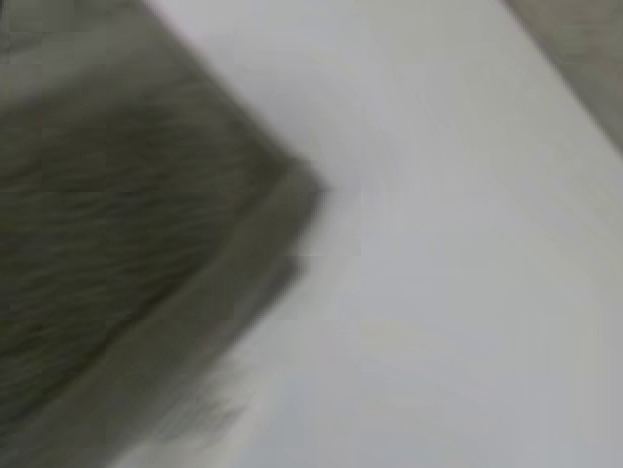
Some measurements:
Quick one: depth of point (146, 75)? No need to be exact. Reply in plain English.
Relative to the camera, point (146, 75) sits at a depth of 29 cm.
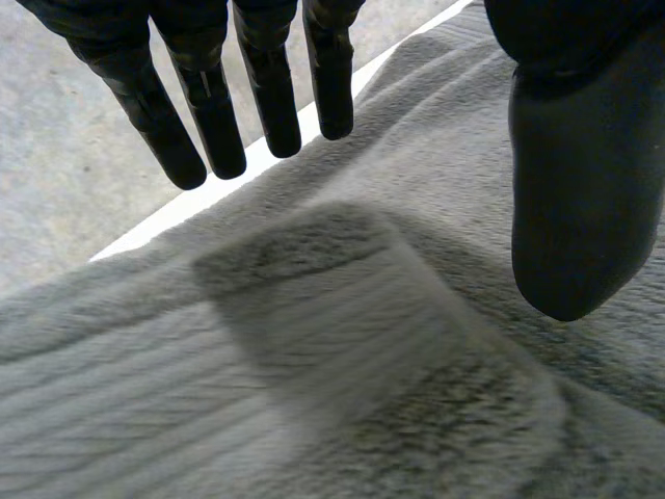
Quick one: depth of point (55, 161)? No need to be exact. Reply in plain English.
Relative to the camera, point (55, 161) sits at a depth of 53 cm.
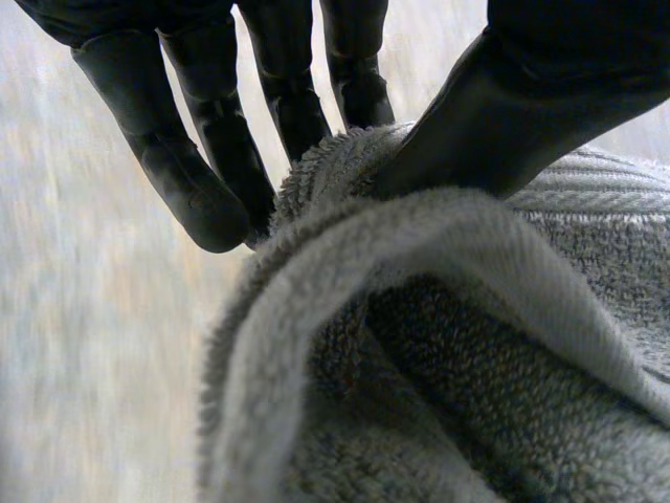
Quick one: depth of point (32, 173)? No need to be exact. Reply in plain English.
Relative to the camera, point (32, 173) sits at a depth of 55 cm.
